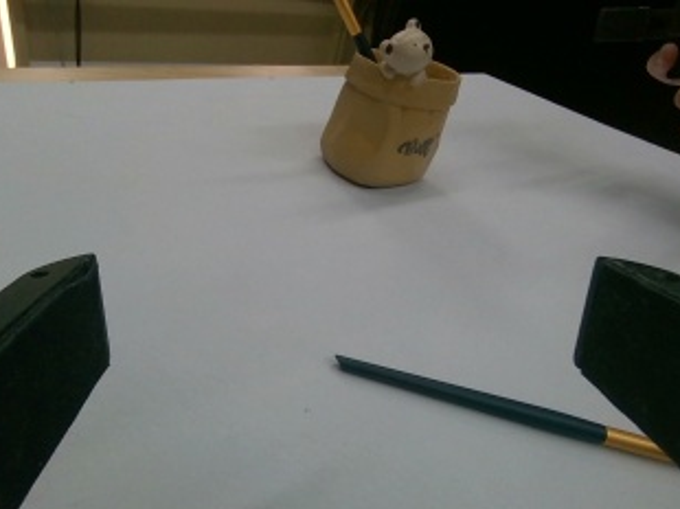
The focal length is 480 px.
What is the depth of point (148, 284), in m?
0.214
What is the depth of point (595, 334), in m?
0.088
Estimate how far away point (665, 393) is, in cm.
7.5
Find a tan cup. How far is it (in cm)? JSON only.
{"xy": [382, 130], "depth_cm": 30.7}
